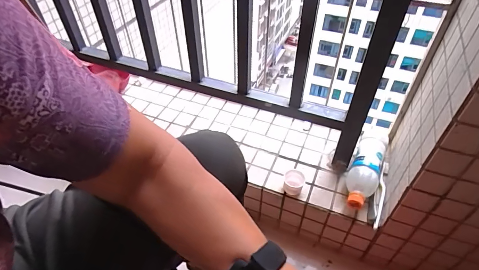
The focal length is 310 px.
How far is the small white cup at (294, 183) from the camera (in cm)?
67.0
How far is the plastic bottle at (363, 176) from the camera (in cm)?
66.9
